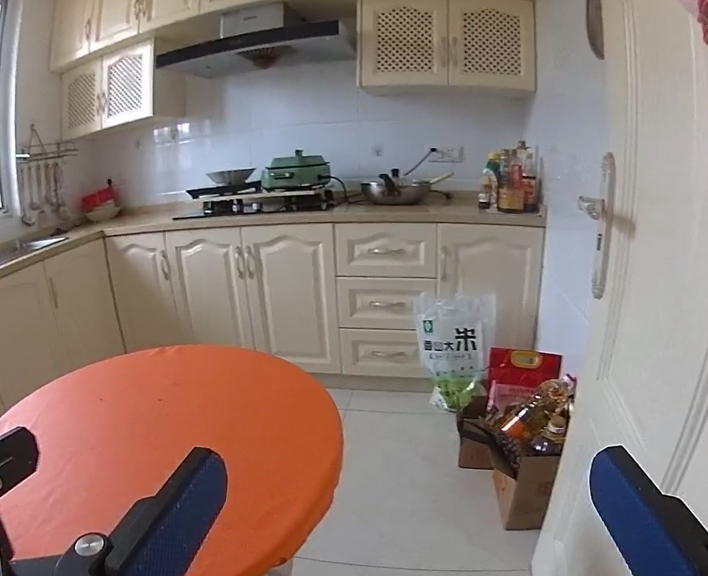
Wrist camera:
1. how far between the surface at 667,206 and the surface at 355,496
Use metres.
1.21 meters
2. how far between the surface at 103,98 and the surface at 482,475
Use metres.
2.61 meters
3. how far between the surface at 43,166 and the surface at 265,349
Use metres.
1.73 meters
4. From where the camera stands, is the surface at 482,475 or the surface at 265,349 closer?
The surface at 482,475
